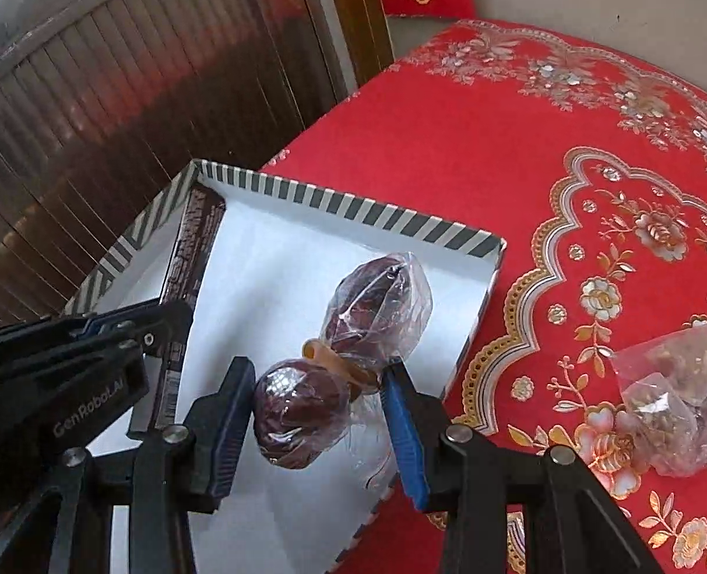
**Question:** The red floral tablecloth seen at (583, 123) or the brown slatted door seen at (117, 112), which one's closer?
(a) the red floral tablecloth (b) the brown slatted door
**Answer:** (a)

**Question:** Need the farther of the box seen at (379, 217) and point (387, 16) from the camera.
(a) the box seen at (379, 217) (b) point (387, 16)
**Answer:** (b)

**Question:** Can you tell if point (210, 222) is more than 30 centimeters away from the camera?
(a) No (b) Yes
**Answer:** (a)

**Question:** Which one is deeper in the image, point (82, 328) or point (415, 177)?
(a) point (82, 328) (b) point (415, 177)
**Answer:** (b)

**Question:** camera to point (83, 317) distance pls
(a) 13.4 centimeters (b) 9.3 centimeters
**Answer:** (a)

**Question:** depth from camera for point (508, 16)
(a) 39.6 centimeters (b) 5.2 centimeters (c) 20.2 centimeters (d) 10.3 centimeters
**Answer:** (a)

